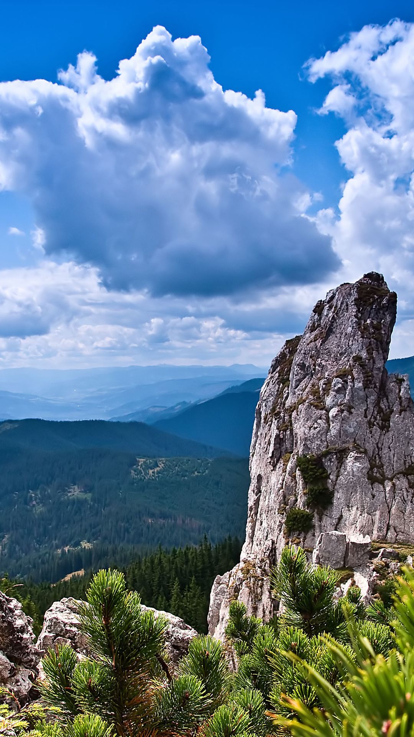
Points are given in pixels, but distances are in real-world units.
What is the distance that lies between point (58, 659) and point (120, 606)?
5.34 ft

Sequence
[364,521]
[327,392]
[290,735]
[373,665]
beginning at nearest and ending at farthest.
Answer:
[373,665], [290,735], [364,521], [327,392]

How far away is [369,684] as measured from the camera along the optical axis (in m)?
1.82

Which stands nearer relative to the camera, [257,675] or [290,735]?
[290,735]

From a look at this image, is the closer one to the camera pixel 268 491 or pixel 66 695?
pixel 66 695

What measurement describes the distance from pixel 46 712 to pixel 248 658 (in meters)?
3.47

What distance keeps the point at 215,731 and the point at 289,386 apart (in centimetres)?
5099

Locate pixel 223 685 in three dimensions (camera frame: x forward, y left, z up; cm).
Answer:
(583, -23, -449)

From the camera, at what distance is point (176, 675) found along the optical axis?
21.0ft

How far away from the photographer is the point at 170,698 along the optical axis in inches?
199

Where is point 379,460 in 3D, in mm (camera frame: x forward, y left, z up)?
(41219, -17300, -9236)

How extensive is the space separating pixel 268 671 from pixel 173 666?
2.21 m

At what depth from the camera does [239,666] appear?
7.26 metres

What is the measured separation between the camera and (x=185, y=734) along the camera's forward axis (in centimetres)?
496

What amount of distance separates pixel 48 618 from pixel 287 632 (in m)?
14.0

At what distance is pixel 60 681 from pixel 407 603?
198 inches

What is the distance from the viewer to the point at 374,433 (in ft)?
139

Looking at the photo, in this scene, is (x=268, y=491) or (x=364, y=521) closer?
(x=364, y=521)

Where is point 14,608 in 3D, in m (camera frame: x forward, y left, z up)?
(12.59, 5.88, -7.33)

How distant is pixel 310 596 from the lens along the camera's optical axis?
646 cm

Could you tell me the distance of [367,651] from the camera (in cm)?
246

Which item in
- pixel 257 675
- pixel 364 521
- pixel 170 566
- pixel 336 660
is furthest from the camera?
pixel 170 566

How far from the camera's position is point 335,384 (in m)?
44.8
